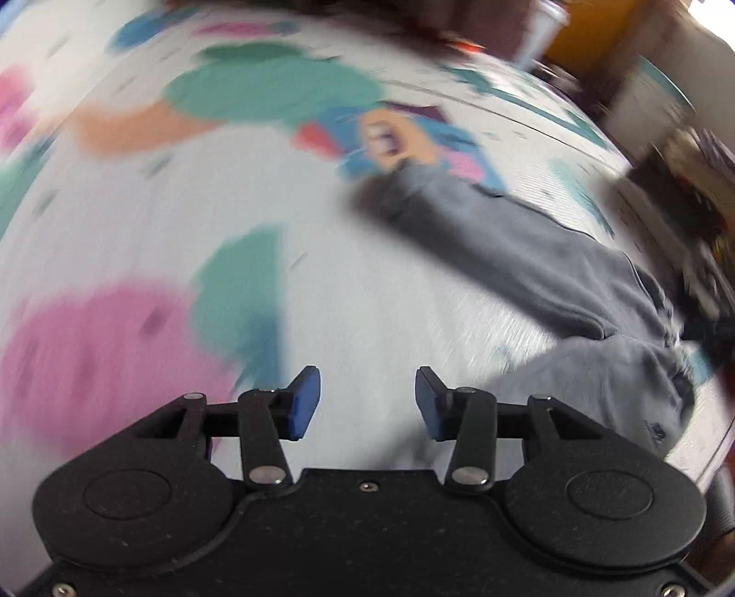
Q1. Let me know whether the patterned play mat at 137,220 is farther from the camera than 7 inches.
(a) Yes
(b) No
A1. a

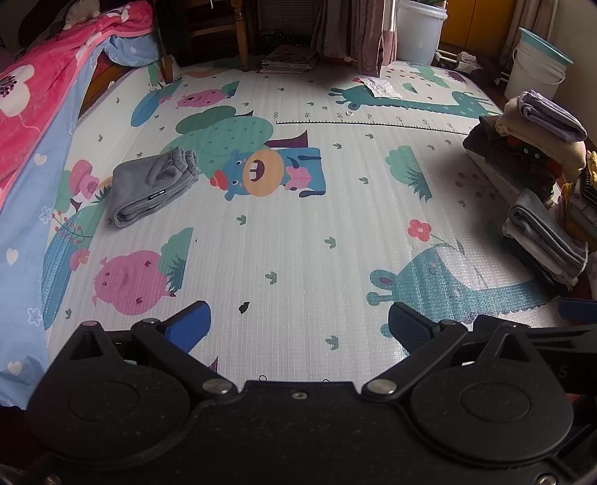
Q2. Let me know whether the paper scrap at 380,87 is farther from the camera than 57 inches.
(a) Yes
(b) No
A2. b

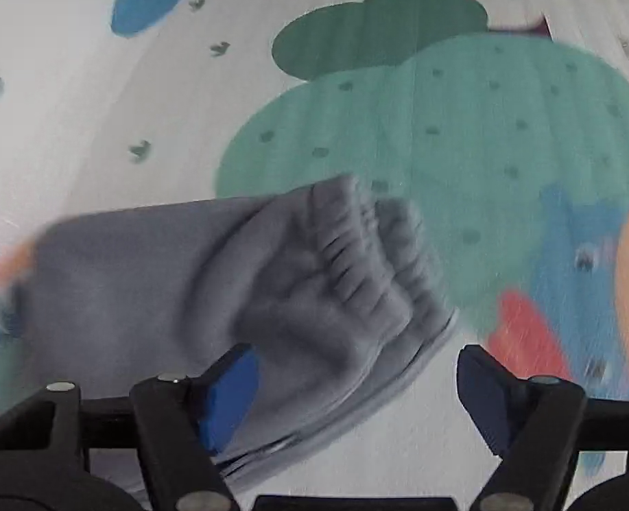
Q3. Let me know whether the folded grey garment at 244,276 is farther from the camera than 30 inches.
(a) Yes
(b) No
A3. b

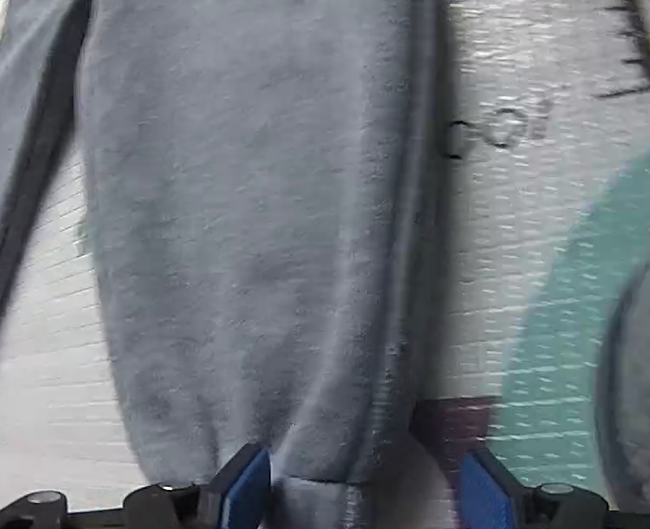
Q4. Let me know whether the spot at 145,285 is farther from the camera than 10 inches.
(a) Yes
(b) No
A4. b

